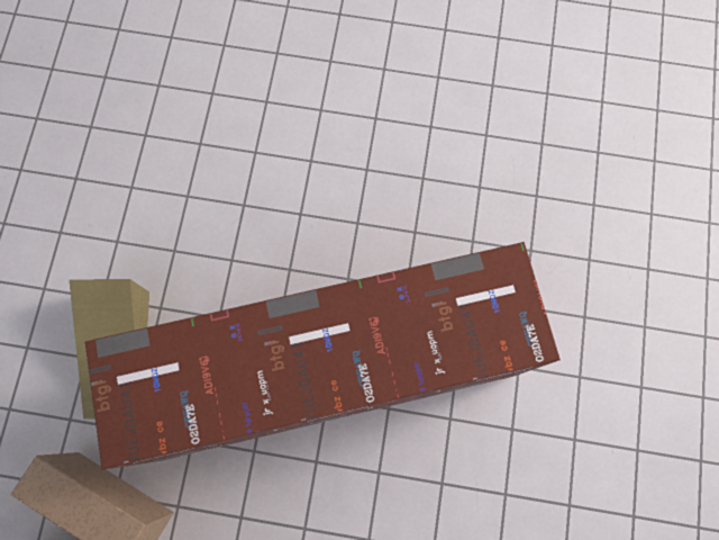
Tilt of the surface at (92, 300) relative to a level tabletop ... 25°
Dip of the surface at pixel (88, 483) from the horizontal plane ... 88°
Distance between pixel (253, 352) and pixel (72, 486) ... 5.7 in
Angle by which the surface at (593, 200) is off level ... 0°
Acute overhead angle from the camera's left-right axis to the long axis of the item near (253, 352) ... 13°
